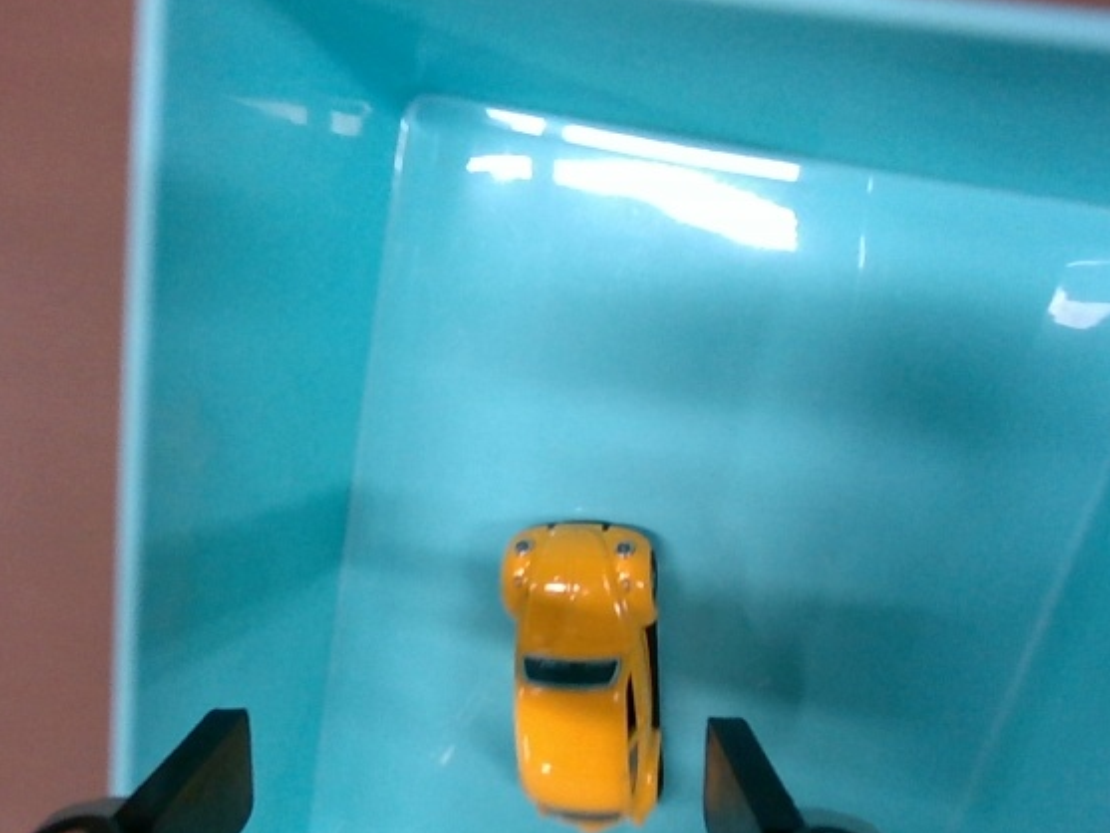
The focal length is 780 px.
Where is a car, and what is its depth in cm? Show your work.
Location: (582, 670)
Edge pixels: (577, 522), (587, 831)
Apparent span = √((587 − 577)² + (831 − 522)²) = 309 px
True span ≈ 9.6 cm
Distance = focal length × true span / apparent span = 780 × 9.6 / 309 = 24.2 cm
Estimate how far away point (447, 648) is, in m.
0.281
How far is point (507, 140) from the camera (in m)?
0.234
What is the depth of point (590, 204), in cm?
23.3
